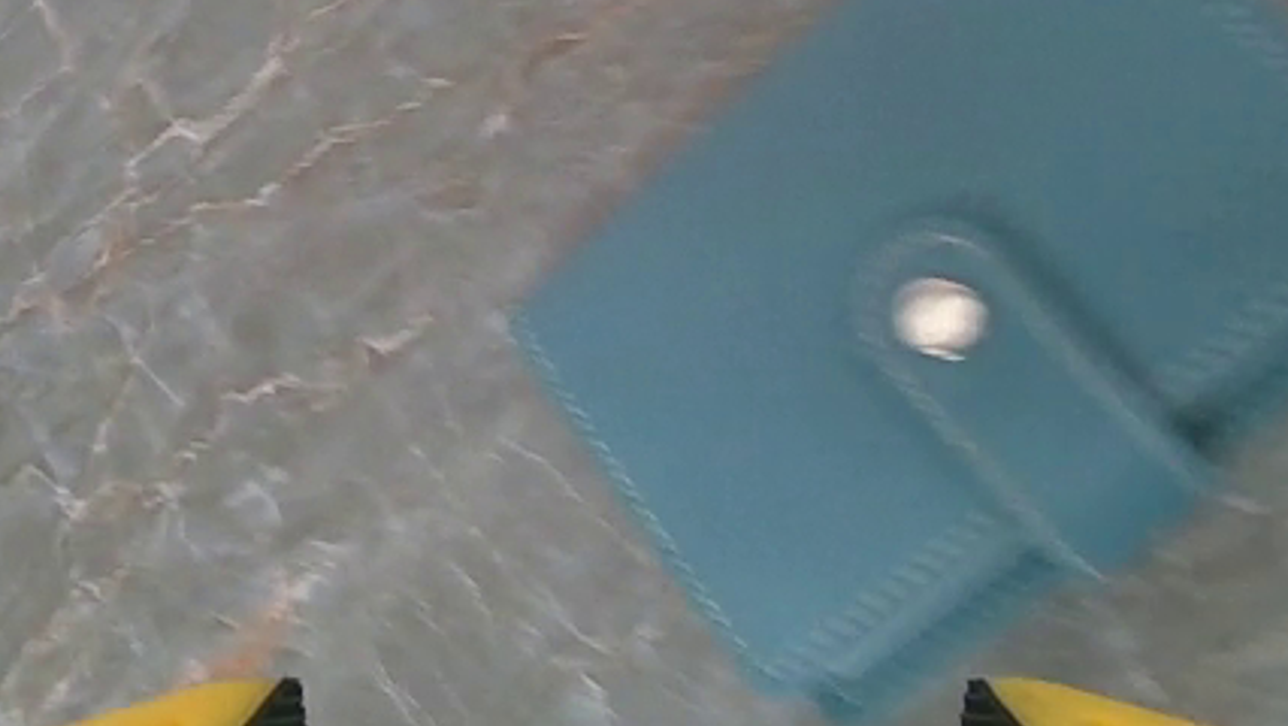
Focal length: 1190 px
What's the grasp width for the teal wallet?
In reality, the teal wallet is 10.6 centimetres wide.
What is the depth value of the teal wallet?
The teal wallet has a depth from the camera of 14.8 centimetres.
